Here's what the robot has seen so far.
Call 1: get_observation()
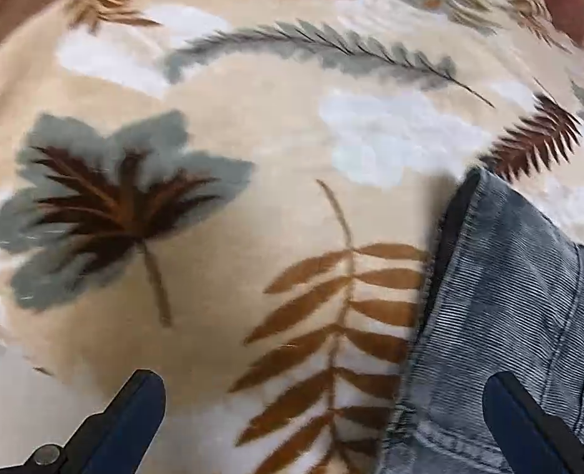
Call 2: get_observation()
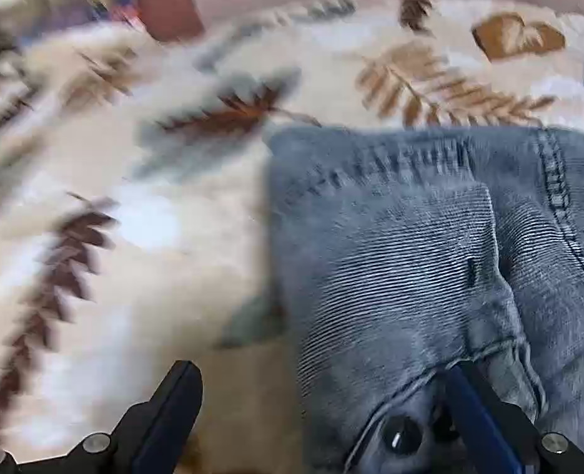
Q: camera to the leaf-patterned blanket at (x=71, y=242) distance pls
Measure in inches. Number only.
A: 9.6
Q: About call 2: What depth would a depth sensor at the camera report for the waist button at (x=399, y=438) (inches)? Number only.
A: 3.9
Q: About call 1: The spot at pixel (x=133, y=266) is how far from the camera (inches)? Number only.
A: 7.0
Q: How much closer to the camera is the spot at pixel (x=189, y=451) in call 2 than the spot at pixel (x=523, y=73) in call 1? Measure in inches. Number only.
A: 6.4
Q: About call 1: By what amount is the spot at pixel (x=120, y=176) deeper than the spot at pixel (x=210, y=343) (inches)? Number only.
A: 1.1
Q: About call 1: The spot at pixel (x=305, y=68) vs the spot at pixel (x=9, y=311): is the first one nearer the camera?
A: No.
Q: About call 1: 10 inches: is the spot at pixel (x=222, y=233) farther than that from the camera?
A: No.
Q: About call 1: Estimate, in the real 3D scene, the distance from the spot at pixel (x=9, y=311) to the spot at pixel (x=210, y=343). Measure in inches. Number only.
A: 4.8
